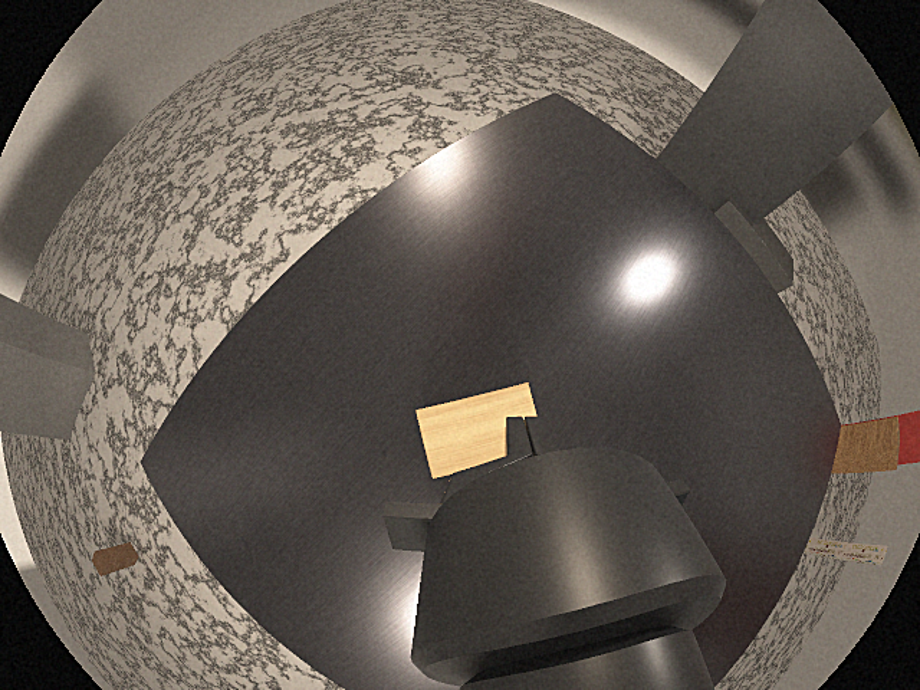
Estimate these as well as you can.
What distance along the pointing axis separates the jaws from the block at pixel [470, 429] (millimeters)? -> The block at pixel [470, 429] is 47 millimeters ahead.
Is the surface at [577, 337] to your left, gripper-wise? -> No
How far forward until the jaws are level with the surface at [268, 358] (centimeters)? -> Around 10.7 centimeters to go.
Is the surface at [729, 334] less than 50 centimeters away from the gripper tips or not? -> Yes
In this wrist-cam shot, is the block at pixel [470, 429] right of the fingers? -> No
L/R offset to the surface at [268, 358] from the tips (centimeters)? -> Best guess: 19.2 centimeters to the left.
